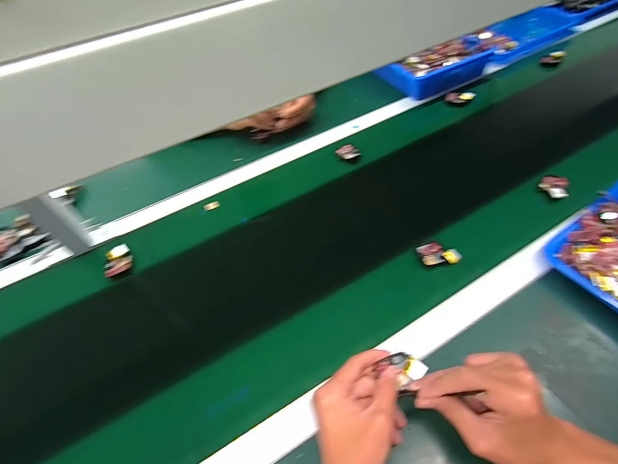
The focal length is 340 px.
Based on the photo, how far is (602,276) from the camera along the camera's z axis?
1.344 feet

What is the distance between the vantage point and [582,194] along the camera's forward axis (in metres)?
0.660

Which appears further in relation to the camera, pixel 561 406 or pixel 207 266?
pixel 207 266

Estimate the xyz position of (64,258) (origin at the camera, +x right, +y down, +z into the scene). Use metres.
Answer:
(-0.415, 0.042, 0.606)

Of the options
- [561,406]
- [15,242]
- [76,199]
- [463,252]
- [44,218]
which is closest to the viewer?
[561,406]

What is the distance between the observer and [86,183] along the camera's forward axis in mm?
713

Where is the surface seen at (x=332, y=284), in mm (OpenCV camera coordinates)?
(49, 101, 663)

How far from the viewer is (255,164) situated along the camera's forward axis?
70.4 cm

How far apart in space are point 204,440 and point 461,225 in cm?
44.3

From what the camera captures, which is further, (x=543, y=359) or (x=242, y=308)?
(x=242, y=308)

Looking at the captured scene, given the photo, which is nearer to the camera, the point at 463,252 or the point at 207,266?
the point at 463,252

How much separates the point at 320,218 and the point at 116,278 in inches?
14.33

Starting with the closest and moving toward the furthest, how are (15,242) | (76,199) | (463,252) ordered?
(463,252), (15,242), (76,199)

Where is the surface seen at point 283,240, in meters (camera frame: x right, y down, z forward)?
(-0.047, 0.014, 0.674)

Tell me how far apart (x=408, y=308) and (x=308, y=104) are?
461mm

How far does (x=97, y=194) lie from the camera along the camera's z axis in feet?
2.364

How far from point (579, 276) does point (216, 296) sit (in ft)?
1.905

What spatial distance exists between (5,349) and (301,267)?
496 millimetres

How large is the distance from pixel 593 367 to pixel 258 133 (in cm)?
67.8

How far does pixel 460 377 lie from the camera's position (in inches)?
11.67

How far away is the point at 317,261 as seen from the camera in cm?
67.0

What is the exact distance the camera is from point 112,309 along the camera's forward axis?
2.451 ft

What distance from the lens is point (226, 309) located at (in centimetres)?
65.7
